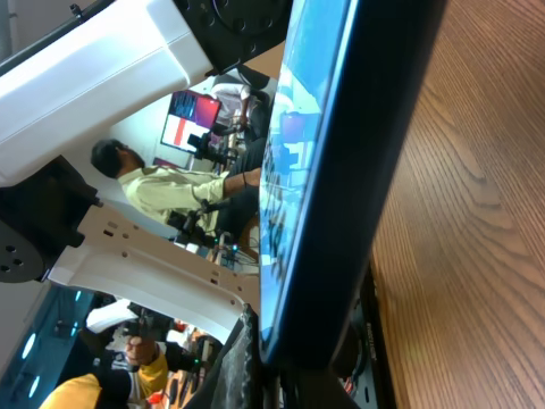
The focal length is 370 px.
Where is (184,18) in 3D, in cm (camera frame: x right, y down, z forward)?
(-4.5, -9.6, 19.1)

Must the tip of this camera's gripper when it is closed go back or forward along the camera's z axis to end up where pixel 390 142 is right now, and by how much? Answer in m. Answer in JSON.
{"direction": "back", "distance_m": 0.042}

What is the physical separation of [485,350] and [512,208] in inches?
4.98

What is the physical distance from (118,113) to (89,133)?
2.7 centimetres

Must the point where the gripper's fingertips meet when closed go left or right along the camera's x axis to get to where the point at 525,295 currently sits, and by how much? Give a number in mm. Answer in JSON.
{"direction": "right", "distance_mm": 199}

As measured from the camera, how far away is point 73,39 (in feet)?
0.673

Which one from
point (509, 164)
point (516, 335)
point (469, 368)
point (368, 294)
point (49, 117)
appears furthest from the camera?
point (368, 294)

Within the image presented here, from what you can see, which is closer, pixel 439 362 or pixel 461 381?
pixel 461 381

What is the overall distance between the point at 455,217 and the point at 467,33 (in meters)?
0.256

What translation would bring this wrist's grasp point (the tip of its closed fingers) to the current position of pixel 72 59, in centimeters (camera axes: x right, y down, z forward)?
(-11.4, -11.5, 11.2)

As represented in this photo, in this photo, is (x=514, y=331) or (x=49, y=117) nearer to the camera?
(x=49, y=117)

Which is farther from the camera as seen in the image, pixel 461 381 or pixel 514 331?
pixel 461 381

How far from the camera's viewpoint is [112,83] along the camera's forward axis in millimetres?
215

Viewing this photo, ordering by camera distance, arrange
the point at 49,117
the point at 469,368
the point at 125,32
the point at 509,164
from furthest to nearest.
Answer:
the point at 509,164 → the point at 469,368 → the point at 49,117 → the point at 125,32

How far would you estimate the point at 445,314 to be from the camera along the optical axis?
1.171 feet

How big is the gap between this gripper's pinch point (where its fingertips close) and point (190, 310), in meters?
0.278

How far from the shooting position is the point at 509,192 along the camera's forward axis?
1.087 ft

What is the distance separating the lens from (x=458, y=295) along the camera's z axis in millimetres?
349

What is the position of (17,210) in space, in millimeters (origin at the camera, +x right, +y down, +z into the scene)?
(-181, 4, 265)

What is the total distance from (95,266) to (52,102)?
142 mm

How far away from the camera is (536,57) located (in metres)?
0.349

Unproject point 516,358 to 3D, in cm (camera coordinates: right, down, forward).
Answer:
(18.9, 11.9, 27.8)

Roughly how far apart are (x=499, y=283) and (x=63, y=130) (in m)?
0.356

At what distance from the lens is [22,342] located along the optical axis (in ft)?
11.925

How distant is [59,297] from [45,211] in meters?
4.359

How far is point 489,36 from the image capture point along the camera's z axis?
0.421 meters

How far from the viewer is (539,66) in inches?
13.49
